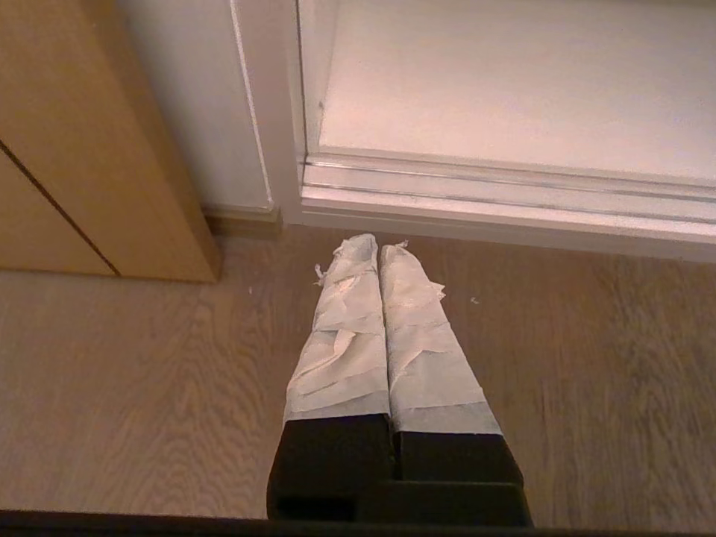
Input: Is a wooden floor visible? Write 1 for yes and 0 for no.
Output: 1
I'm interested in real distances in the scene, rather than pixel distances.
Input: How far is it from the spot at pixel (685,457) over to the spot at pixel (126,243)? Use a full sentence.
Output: The straight-line distance between the spot at pixel (685,457) and the spot at pixel (126,243) is 31.9 inches.
